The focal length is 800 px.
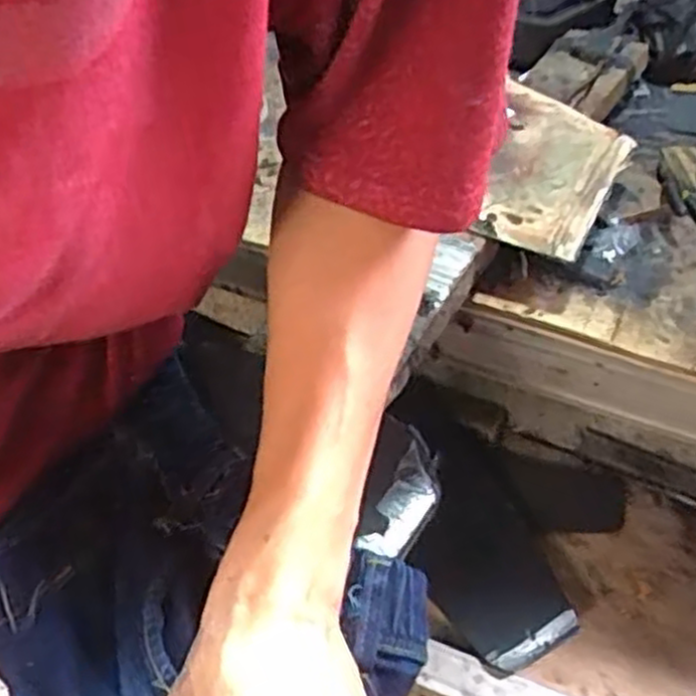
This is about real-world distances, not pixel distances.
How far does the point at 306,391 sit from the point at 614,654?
100.1cm

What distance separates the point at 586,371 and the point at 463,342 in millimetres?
98

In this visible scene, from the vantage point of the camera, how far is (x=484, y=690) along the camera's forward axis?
113.0 cm

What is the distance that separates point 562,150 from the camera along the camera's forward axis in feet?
1.93

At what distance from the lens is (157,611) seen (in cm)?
36.6

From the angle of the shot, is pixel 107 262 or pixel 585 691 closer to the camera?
pixel 107 262

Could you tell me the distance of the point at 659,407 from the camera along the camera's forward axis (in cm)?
55.6

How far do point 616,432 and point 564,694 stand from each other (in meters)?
0.44

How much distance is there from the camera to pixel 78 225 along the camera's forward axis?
0.938ft

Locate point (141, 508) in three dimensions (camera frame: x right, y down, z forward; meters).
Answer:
(-0.101, 0.080, 0.401)

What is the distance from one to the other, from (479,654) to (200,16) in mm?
1093

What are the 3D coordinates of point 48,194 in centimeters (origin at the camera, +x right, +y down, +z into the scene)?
(-9.4, -4.8, 26.6)

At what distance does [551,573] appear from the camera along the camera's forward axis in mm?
1227

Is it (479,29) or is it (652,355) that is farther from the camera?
(652,355)

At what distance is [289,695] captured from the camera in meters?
0.32

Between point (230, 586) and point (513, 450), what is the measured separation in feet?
3.71

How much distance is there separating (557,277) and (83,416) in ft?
1.08

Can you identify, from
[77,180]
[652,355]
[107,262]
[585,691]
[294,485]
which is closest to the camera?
[77,180]

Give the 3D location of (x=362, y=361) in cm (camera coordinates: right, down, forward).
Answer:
(0.7, 0.7, 36.4)

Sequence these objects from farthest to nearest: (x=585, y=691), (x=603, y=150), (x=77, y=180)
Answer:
(x=585, y=691), (x=603, y=150), (x=77, y=180)

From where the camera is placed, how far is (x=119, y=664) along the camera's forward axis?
357 millimetres

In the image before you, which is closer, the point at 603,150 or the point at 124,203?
the point at 124,203

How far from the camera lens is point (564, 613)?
1.15m
